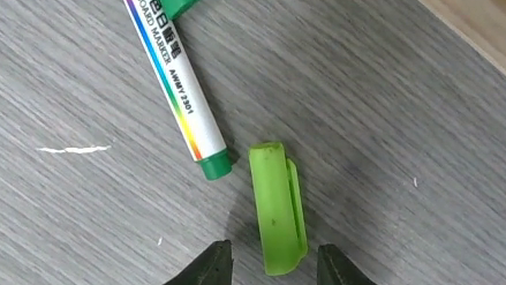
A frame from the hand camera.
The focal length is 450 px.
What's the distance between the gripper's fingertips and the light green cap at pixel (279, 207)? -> 0.6 inches
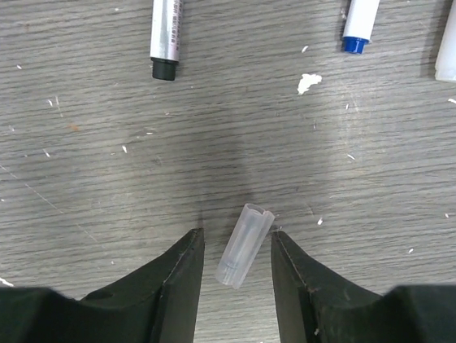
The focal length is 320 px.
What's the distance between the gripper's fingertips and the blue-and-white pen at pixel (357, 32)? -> 3.8 inches
